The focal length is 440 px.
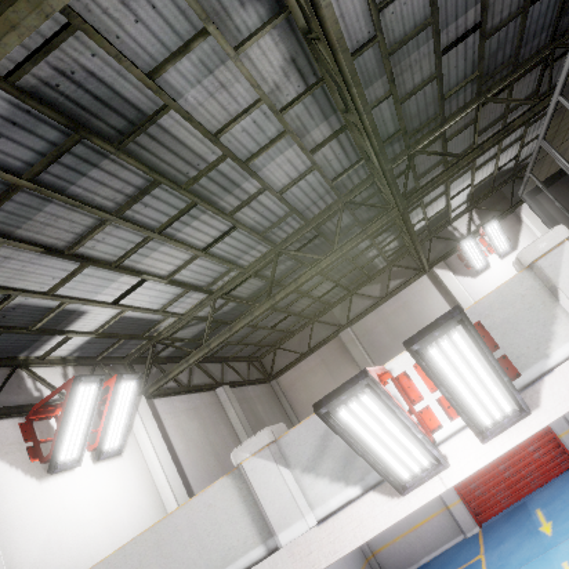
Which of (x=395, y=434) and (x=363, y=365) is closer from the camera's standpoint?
(x=395, y=434)

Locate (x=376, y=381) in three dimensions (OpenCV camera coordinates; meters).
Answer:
(0.85, 0.87, 3.99)

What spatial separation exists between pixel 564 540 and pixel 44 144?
1330 cm

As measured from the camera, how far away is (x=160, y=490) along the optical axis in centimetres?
983

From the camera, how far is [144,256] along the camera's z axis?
8.18 metres

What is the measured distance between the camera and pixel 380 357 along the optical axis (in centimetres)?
1664

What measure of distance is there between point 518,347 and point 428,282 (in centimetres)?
1221

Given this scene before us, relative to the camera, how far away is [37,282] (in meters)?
7.36

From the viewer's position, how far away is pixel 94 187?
20.3 ft

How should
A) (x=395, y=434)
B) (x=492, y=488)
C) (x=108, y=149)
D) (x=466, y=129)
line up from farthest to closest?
(x=492, y=488) → (x=466, y=129) → (x=108, y=149) → (x=395, y=434)

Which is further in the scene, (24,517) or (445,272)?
(445,272)

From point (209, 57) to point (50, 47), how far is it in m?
1.67

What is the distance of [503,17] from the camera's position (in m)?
7.25

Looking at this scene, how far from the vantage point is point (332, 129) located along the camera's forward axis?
25.1 ft

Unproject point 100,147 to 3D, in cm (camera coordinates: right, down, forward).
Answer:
(-220, -169, 555)

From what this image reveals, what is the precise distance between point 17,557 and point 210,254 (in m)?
5.47

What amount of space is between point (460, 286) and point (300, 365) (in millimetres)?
6911

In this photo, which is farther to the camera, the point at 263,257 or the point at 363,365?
the point at 363,365

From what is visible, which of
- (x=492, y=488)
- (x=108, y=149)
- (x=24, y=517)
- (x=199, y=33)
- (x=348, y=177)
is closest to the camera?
(x=199, y=33)

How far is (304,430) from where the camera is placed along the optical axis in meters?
5.31

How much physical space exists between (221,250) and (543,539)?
10.9 meters

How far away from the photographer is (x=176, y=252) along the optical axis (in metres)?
8.58

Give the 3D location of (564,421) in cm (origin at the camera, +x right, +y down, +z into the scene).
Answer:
(923, 450, 1387)
